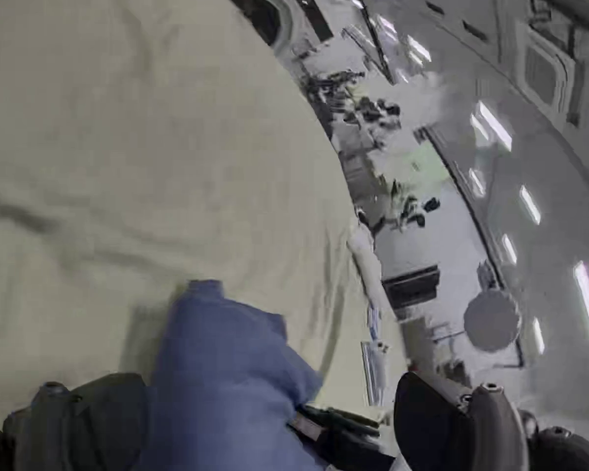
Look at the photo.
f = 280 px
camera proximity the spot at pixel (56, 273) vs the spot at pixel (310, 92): The spot at pixel (56, 273).
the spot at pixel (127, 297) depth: 148 mm.
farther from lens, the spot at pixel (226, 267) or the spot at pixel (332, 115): The spot at pixel (332, 115).
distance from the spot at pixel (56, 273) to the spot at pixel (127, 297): 48 mm.
